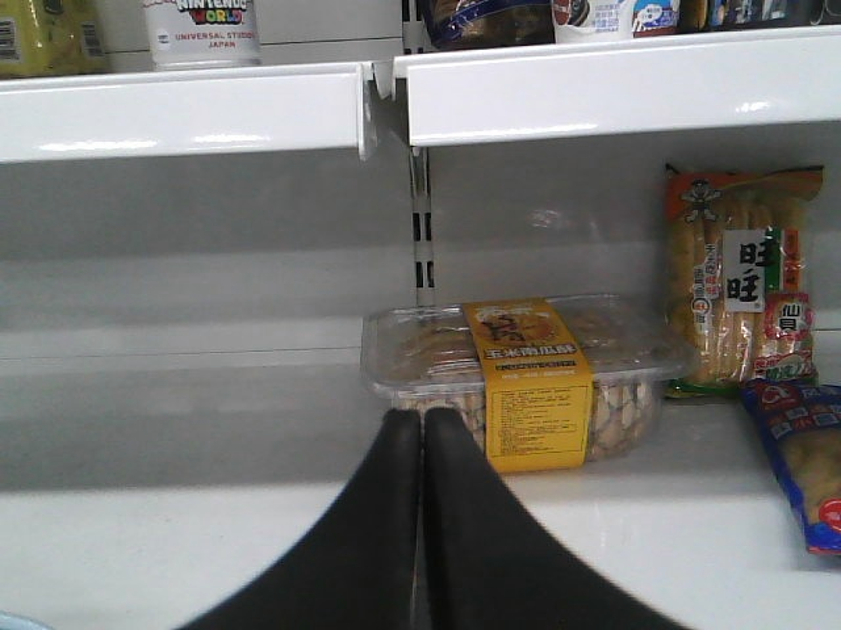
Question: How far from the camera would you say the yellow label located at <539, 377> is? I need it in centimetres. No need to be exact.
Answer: 44 cm.

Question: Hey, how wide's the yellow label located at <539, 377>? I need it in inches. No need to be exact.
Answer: 3 in.

